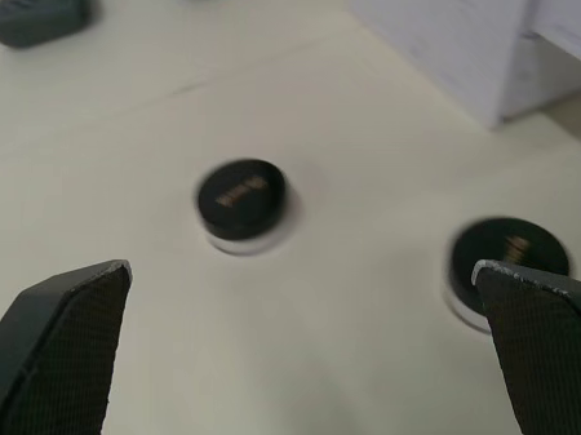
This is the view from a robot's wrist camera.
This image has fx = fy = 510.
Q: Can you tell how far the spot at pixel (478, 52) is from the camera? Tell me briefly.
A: The depth of the spot at pixel (478, 52) is 313 millimeters.
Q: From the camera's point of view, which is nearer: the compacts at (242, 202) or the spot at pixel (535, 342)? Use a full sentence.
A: Of the compacts at (242, 202) and the spot at pixel (535, 342), the lower depth value goes to the spot at pixel (535, 342).
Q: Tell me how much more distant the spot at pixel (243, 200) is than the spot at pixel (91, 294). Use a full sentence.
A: The depth gap between the spot at pixel (91, 294) and the farther spot at pixel (243, 200) is 204 millimeters.
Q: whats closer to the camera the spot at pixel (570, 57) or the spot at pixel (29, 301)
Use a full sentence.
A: Between the spot at pixel (570, 57) and the spot at pixel (29, 301), the lens is nearest to the spot at pixel (29, 301).
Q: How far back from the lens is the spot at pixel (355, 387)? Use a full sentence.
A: The z-distance from the camera to the spot at pixel (355, 387) is 225 millimeters.
